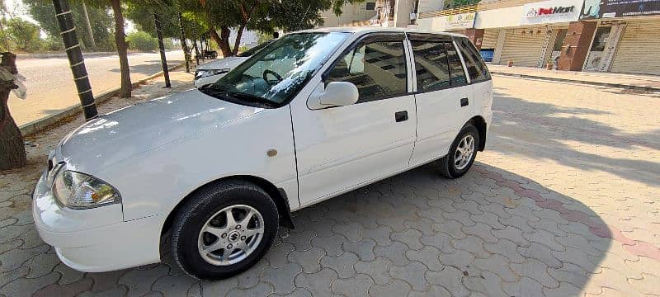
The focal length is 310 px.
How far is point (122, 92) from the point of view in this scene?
8.76m

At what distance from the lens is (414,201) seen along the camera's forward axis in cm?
330

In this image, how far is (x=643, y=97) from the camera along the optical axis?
35.5ft

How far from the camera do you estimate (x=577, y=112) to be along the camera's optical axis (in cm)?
814

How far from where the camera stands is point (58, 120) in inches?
234

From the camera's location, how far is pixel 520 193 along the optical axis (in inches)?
141

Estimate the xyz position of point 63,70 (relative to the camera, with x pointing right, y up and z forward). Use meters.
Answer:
(-12.09, 3.53, 14.25)

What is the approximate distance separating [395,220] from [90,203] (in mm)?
2311

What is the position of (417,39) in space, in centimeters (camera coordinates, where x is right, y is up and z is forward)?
(84, 105, 302)

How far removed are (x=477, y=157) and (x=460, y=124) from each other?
143 cm

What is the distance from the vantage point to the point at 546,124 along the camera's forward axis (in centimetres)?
671

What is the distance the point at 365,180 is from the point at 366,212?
48 cm

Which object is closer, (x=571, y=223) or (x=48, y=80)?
(x=571, y=223)

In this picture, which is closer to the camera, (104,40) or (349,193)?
(349,193)

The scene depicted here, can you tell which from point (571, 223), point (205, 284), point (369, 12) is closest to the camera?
point (205, 284)

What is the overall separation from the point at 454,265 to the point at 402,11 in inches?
1428

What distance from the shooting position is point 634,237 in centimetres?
284

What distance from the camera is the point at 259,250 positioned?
2.24 m

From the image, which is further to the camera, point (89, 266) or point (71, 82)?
point (71, 82)

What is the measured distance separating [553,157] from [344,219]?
375cm

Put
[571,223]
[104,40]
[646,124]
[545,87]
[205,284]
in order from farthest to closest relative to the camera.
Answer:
[104,40] → [545,87] → [646,124] → [571,223] → [205,284]

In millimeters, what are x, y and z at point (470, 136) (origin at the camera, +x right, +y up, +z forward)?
(1668, 142, 3730)

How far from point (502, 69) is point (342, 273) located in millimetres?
21766
